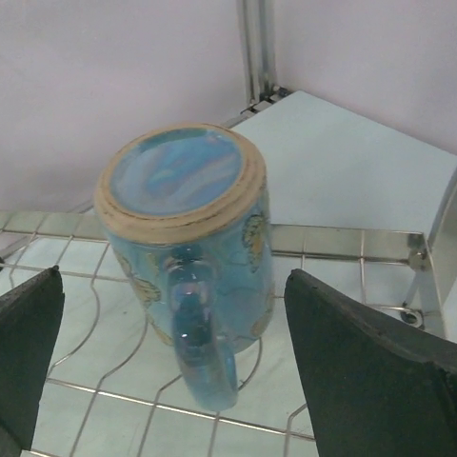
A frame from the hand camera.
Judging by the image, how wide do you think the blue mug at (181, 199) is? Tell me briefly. The blue mug at (181, 199) is approximately 76 millimeters in width.
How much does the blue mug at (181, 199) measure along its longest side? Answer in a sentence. The physical length of the blue mug at (181, 199) comes to roughly 136 millimeters.
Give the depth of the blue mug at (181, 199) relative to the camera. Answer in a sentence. The camera's distance to the blue mug at (181, 199) comes out to 183 millimeters.
